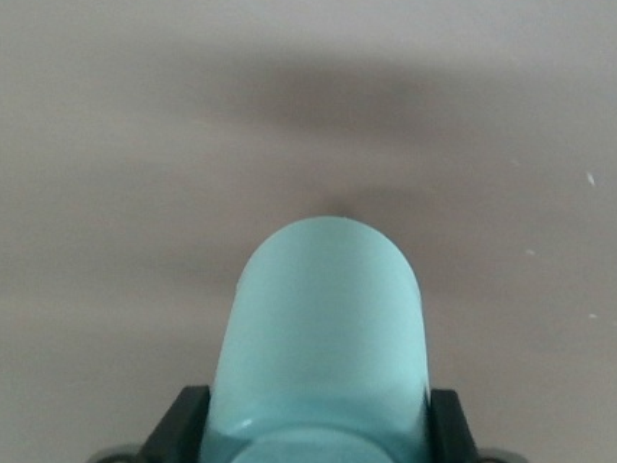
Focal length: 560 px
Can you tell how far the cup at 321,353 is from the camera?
Approximately 13.7 cm
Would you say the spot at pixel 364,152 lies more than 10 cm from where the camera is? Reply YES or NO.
YES
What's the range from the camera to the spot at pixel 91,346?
Approximately 33.7 cm
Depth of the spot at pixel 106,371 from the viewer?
Approximately 34.2 cm
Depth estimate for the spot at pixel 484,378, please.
Approximately 32.3 cm
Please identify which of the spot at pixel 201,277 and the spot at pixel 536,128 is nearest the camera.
The spot at pixel 536,128
